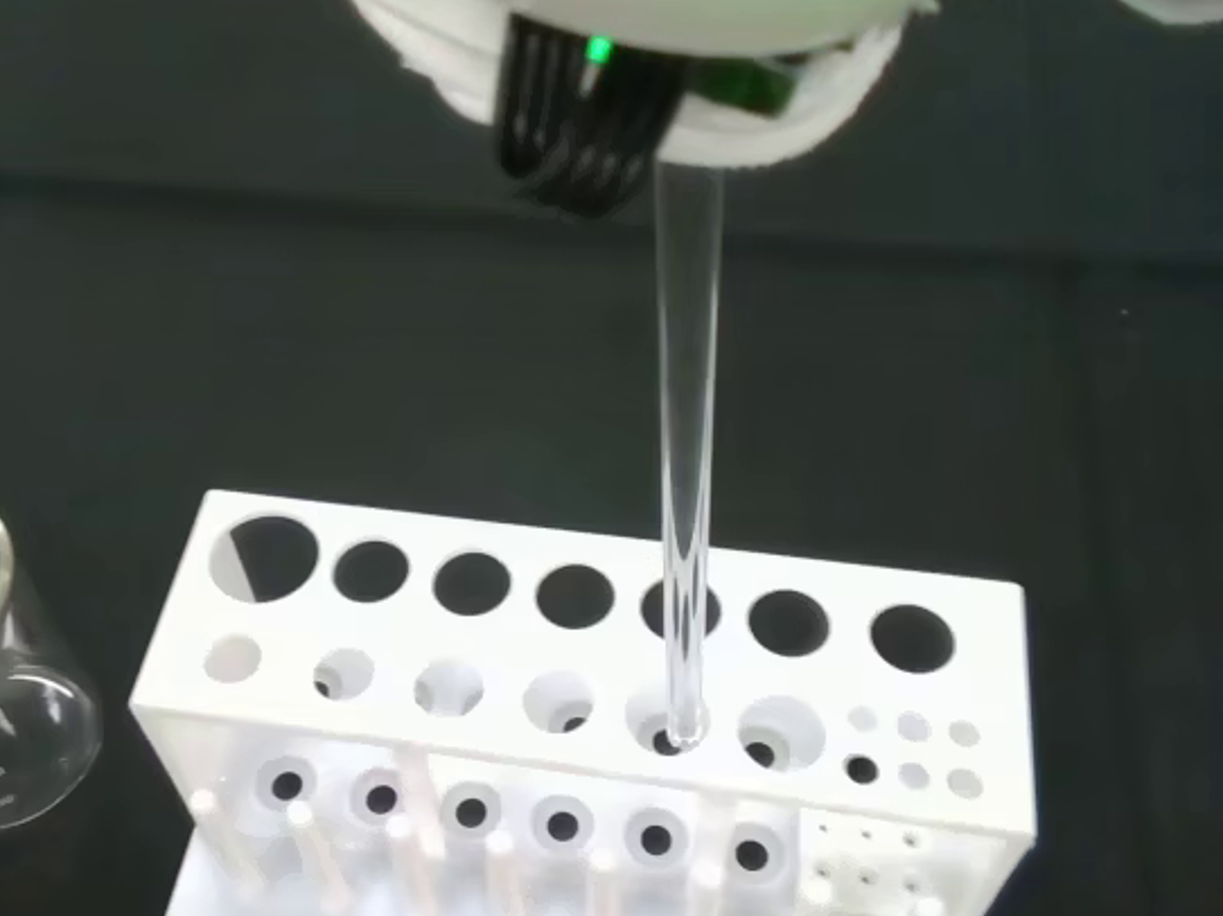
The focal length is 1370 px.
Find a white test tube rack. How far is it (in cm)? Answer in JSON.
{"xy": [759, 894], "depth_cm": 41.0}
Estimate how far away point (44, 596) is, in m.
0.488
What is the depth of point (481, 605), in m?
0.480
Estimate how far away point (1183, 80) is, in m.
0.626
